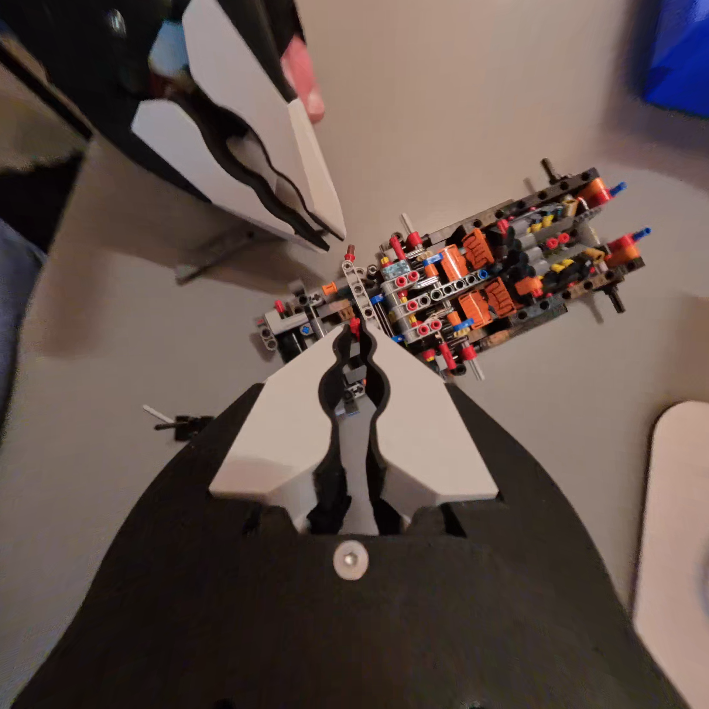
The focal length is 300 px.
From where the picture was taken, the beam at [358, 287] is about 19.0 cm away.
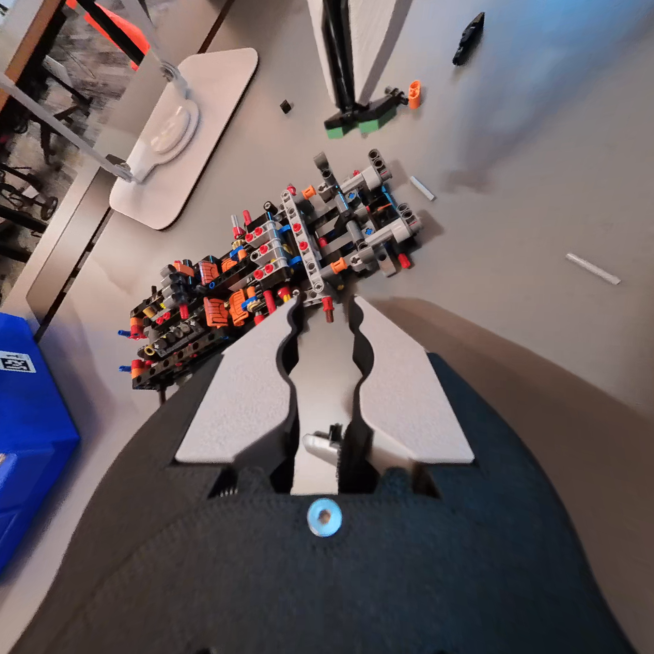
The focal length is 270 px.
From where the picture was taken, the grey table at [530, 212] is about 15.1 cm away.
